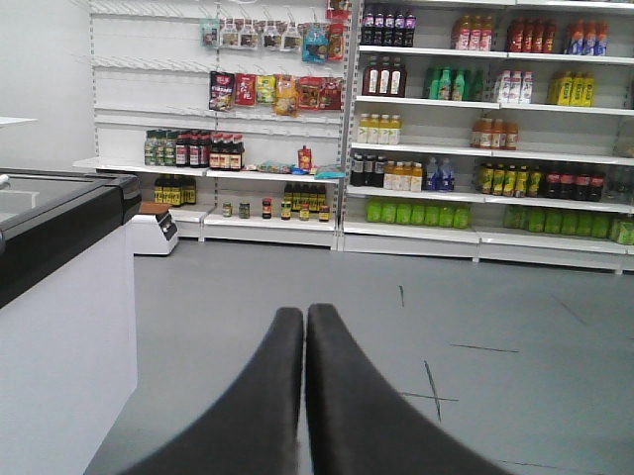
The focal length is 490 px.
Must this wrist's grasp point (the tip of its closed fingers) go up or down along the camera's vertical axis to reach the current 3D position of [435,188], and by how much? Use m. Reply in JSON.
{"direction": "up", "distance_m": 0.225}

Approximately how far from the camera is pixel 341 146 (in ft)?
11.423

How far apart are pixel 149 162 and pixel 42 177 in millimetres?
2500

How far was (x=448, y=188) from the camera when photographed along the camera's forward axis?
3.294 metres

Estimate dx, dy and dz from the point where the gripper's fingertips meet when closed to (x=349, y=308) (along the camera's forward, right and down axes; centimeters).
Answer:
(230.0, 21.4, 41.9)

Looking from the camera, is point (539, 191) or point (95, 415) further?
point (539, 191)

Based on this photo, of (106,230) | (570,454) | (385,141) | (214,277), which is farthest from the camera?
(385,141)

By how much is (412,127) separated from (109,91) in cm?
217.2

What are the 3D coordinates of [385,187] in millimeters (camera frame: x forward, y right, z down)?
(3272, 535, -201)

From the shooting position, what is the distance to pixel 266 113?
3.469 m

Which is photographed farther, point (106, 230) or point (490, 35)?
point (490, 35)

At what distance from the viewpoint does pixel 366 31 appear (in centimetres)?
307.3

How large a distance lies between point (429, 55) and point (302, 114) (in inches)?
36.28

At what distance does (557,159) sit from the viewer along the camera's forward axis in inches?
124.76

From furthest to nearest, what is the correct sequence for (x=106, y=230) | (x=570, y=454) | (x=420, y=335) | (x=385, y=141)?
(x=385, y=141) → (x=420, y=335) → (x=570, y=454) → (x=106, y=230)

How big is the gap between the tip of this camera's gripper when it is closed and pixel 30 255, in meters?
0.668

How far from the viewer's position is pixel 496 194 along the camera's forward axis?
3270 mm

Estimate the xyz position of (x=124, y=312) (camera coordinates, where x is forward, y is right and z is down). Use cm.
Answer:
(107.7, -39.6, 20.7)

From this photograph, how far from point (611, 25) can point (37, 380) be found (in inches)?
141.63

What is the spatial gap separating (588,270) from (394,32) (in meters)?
1.954

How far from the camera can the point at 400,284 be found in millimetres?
2756

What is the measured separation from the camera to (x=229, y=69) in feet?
11.275

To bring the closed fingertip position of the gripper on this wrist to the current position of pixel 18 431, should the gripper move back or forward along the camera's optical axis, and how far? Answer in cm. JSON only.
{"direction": "forward", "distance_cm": 56.3}

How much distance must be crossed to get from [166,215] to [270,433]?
3.157 meters

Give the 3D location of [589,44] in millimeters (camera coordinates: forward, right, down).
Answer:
(2970, 1705, -1046)

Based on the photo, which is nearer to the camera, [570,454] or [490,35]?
[570,454]

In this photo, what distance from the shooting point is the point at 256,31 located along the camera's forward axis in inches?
131.15
